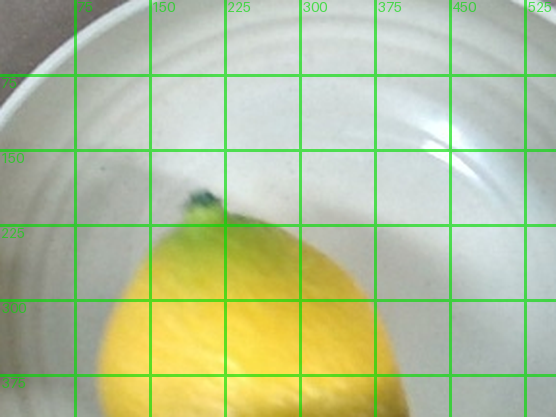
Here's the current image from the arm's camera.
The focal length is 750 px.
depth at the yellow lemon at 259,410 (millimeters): 146
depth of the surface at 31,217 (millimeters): 186
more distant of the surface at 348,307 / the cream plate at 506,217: cream plate at 506,217
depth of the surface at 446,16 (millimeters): 167
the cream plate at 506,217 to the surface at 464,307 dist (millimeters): 27
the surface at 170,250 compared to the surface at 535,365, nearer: surface at 170,250
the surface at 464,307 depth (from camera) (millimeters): 197
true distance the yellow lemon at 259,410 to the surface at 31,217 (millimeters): 79
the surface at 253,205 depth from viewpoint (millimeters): 191
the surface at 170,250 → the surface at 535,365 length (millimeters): 104
